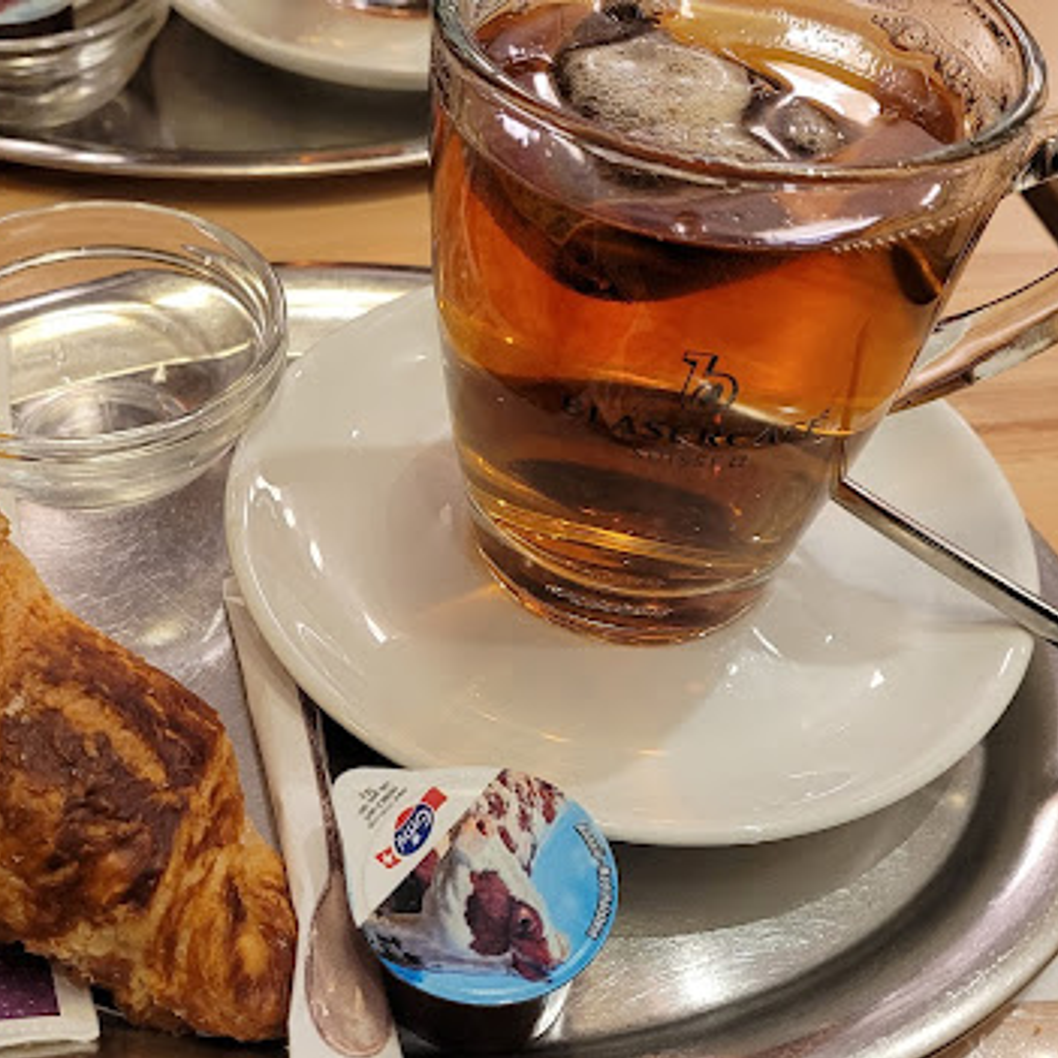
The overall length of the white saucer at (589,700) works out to 141 mm.
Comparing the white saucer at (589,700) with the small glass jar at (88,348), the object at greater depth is the small glass jar.
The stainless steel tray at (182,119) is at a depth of 551 mm.
